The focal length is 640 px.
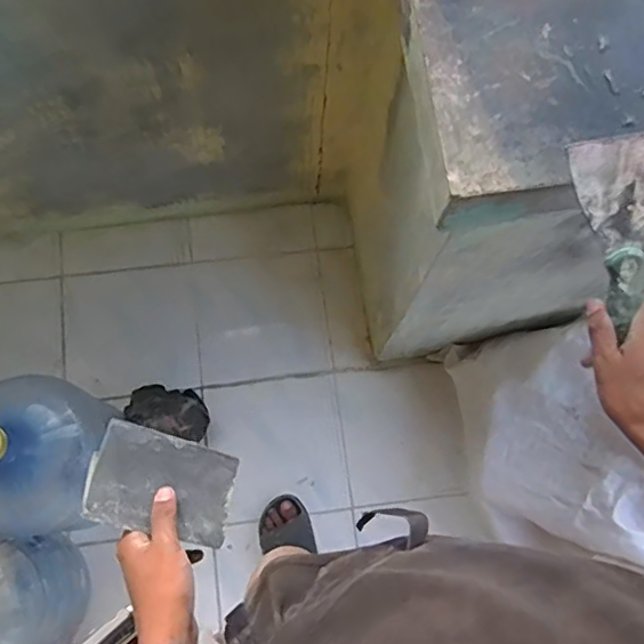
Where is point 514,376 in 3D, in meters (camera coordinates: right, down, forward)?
(0.390, 0.110, 1.306)

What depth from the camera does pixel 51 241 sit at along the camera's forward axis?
1.555m

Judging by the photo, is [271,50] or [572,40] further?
[271,50]

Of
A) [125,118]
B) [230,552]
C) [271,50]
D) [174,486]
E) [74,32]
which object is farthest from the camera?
[230,552]

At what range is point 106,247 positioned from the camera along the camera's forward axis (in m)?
1.568

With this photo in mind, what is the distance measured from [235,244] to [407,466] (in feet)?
2.157

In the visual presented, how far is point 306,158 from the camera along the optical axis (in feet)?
4.568

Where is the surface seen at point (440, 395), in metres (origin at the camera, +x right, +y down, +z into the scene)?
(0.266, 0.166, 1.451)

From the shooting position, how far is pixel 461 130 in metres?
0.590

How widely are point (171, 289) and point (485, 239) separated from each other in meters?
0.839

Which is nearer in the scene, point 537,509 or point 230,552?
point 537,509

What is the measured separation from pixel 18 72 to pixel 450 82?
2.496 ft

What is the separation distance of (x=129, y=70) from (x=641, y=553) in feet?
3.951

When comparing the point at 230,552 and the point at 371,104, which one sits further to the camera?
the point at 230,552

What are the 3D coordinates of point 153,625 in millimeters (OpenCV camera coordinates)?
(-128, 231, 491)

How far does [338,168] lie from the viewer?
4.935 feet

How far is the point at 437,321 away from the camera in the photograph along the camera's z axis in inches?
48.34

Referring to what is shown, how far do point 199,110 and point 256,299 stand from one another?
466mm

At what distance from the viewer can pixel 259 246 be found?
1.577 meters

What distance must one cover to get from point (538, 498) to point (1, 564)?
93.7cm

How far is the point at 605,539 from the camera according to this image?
1.160 meters

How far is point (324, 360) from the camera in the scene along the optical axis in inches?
59.05

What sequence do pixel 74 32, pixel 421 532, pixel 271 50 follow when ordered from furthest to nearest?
pixel 271 50 > pixel 74 32 > pixel 421 532
